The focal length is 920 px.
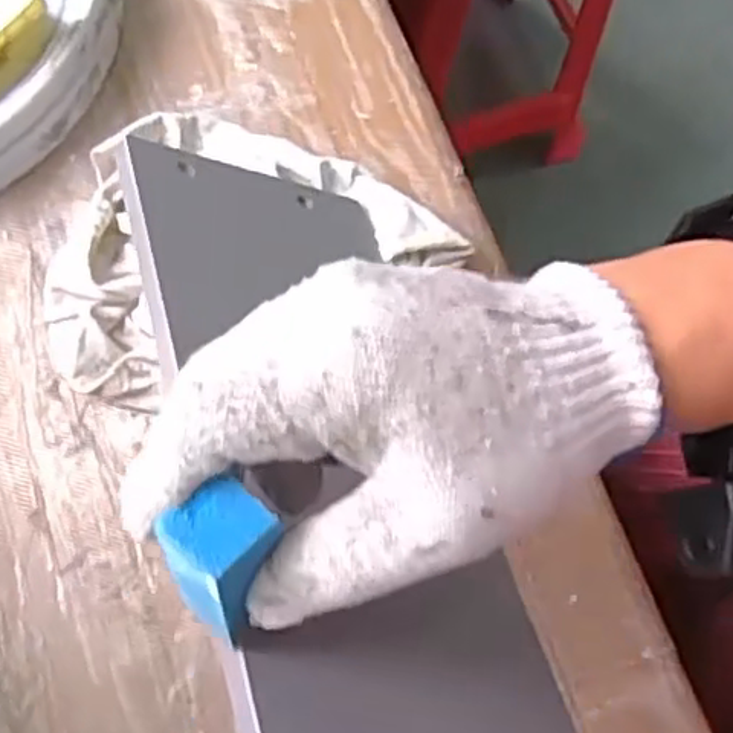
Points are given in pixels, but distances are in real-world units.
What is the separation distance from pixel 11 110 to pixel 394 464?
0.338m

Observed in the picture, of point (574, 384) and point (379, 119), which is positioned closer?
point (574, 384)

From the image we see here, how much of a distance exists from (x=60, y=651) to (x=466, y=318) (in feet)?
0.884

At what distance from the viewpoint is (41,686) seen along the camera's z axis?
1.291ft

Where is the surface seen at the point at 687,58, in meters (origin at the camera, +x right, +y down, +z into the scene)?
(0.521, -0.497, 1.638)

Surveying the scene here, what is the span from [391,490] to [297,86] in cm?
34.8

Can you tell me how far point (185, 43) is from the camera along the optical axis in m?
0.532

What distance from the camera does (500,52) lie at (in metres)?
1.572

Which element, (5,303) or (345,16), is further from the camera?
(345,16)

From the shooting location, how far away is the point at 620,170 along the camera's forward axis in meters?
1.505

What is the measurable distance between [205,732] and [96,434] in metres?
0.152

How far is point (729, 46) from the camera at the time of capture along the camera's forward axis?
1665mm

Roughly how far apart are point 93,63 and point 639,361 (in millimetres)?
372

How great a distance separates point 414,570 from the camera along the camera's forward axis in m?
0.237

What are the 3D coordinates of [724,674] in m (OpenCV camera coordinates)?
(0.185, 0.162, 0.482)

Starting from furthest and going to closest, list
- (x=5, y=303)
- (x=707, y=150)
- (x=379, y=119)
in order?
(x=707, y=150) → (x=379, y=119) → (x=5, y=303)

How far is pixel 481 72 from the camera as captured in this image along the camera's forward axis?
5.180 ft

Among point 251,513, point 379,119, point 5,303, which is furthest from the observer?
point 379,119

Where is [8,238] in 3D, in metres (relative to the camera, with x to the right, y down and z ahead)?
(-0.187, -0.065, 0.472)

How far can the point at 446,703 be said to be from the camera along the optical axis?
294 mm

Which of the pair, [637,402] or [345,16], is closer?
[637,402]

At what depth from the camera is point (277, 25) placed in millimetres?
543

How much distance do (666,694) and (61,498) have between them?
298mm
